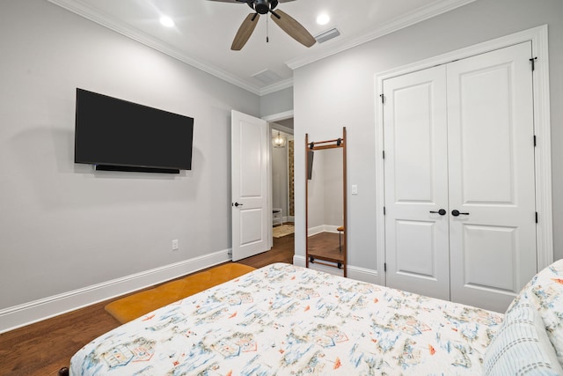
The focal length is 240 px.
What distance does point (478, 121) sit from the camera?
7.43ft

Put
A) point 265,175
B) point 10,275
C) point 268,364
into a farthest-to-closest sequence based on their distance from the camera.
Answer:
1. point 265,175
2. point 10,275
3. point 268,364

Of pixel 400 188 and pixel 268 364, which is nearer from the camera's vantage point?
pixel 268 364

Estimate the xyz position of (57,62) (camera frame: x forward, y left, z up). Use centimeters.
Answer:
(228, 211, 119)

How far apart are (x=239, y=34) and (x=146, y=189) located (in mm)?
2021

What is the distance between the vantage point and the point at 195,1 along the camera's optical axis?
2.37 m

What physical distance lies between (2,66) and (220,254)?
2.99 m

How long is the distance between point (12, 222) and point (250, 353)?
244cm

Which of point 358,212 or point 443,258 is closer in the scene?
point 443,258

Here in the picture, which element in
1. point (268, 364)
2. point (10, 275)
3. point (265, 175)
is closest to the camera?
point (268, 364)

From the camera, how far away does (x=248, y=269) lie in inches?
91.9

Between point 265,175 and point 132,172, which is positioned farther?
point 265,175

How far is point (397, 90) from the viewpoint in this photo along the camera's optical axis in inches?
106

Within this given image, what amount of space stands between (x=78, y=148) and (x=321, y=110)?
272cm

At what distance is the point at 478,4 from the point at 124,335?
12.1ft

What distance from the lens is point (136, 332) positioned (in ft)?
3.40

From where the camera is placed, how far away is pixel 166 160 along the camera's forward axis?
2971 mm

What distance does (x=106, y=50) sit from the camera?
2592 mm

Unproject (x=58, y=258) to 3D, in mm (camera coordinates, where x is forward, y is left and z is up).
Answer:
(2264, 2087, -659)

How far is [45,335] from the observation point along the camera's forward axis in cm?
194

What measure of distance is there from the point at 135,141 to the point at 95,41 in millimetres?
1063

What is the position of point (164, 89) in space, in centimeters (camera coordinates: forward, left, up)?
(309, 150, 126)

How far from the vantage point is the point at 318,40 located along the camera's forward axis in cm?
301
